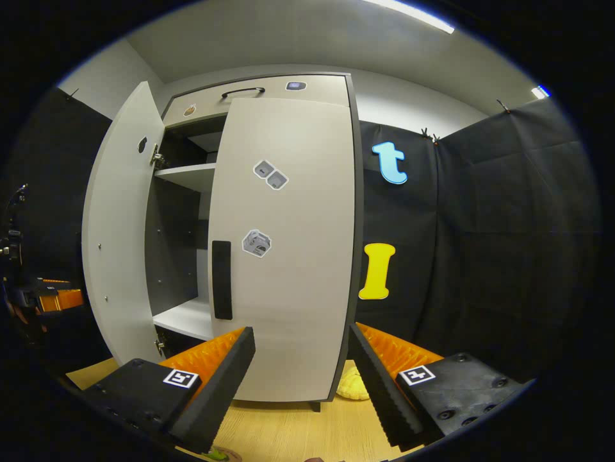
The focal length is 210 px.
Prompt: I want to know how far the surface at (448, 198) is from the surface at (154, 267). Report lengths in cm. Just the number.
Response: 129.7

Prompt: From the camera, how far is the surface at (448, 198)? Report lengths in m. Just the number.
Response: 0.900

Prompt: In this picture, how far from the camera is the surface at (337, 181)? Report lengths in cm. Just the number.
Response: 35.7

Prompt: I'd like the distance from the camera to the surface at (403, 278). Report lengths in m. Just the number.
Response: 0.965

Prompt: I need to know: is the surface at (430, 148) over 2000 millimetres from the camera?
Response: no

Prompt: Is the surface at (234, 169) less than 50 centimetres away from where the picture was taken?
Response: yes

